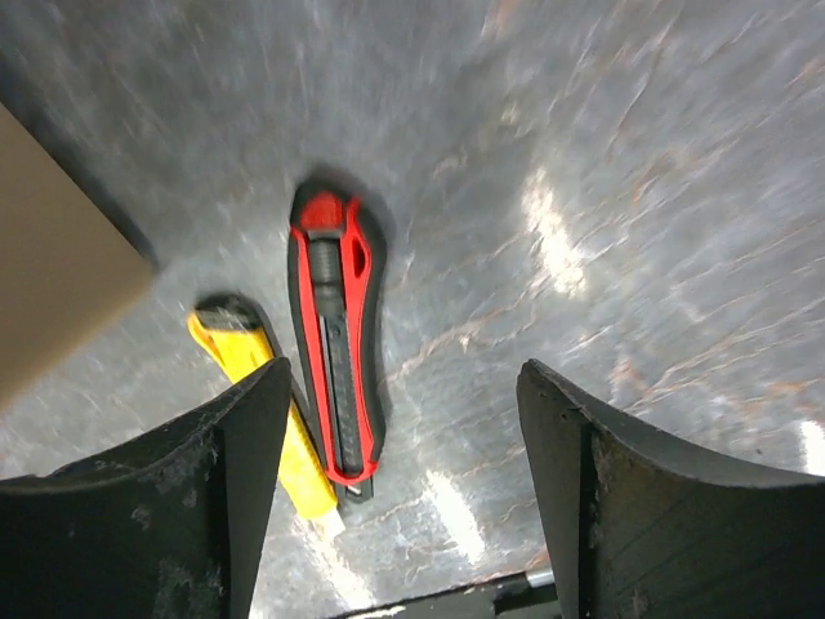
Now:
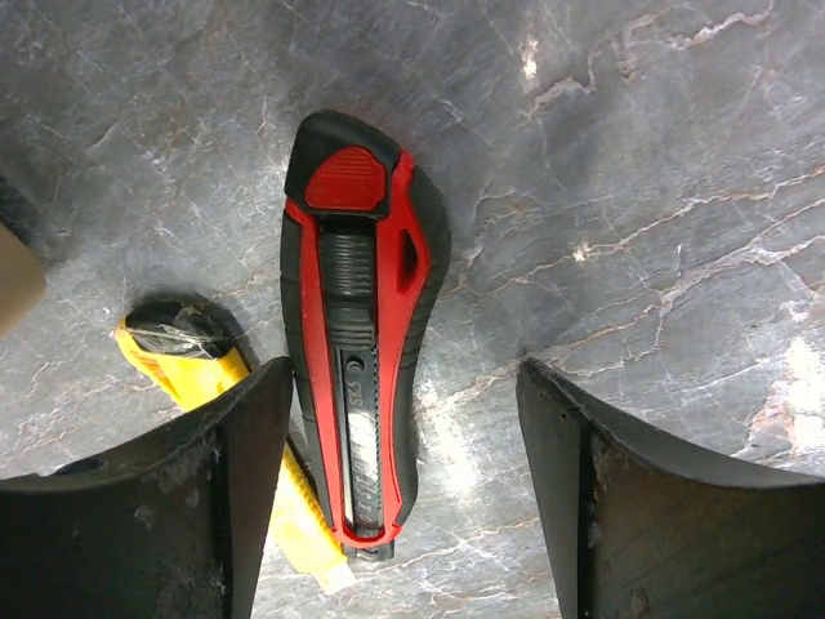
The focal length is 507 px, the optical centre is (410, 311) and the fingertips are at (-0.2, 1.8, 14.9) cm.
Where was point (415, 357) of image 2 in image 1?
[372, 325]
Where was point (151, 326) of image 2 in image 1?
[211, 309]
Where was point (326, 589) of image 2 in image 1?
[323, 541]
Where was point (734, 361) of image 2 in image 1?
[585, 331]
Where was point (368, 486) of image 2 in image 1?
[350, 432]
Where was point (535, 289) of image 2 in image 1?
[450, 283]
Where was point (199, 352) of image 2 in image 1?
[240, 329]
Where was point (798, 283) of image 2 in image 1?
[611, 273]
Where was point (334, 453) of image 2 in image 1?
[325, 405]
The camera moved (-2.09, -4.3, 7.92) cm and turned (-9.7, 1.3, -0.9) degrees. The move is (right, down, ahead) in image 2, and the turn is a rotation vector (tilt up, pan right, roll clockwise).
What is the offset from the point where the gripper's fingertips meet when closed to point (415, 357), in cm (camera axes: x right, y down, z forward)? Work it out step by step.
Same point in image 1: (372, 325)
Lens distortion: small
Corrected for the turn = (372, 325) rotated by (9.7, -1.3, 0.9) degrees = (360, 238)
Parallax in y = 238 - 357 = -119 px
Pixels from centre = 238 - 311 = -73 px
Depth = (focal length * move down - pixels from centre * move ahead) / parallax = (507 * (-4.3) - (-73) * 7.92) / (-119) = (-2180.1 - (-578.16)) / (-119) = -1601.94 / (-119) = 13.5 cm
Right of the camera = (x - centre x) * depth / focal length = (415 - 410) * 13.5 / 507 = 0.1 cm
Down from the camera = (y - centre y) * depth / focal length = (357 - 311) * 13.5 / 507 = 1.2 cm
From the fingertips = (right, down, depth) - fingertips = (0.1, 1.2, 13.5) - (-0.2, 1.8, 14.9) = (0.3, -0.6, -1.4) cm
Is that point where the fingertips would close? maybe
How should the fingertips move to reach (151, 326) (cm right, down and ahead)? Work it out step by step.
Same point in image 1: (211, 309)
Lens distortion: small
Corrected for the turn = (211, 309) rotated by (9.7, -1.3, 0.9) degrees = (195, 219)
Parallax in y = 219 - 326 = -107 px
Pixels from centre = 219 - 311 = -92 px
Depth = (focal length * move down - pixels from centre * move ahead) / parallax = (507 * (-4.3) - (-92) * 7.92) / (-107) = (-2180.1 - (-728.64)) / (-107) = -1451.46 / (-107) = 13.6 cm
Right of the camera = (x - centre x) * depth / focal length = (151 - 410) * 13.6 / 507 = -6.9 cm
Down from the camera = (y - centre y) * depth / focal length = (326 - 311) * 13.6 / 507 = 0.4 cm
From the fingertips = (right, down, depth) - fingertips = (-6.9, 0.4, 13.6) - (-0.2, 1.8, 14.9) = (-6.7, -1.4, -1.3) cm
Is that point where the fingertips would close? no
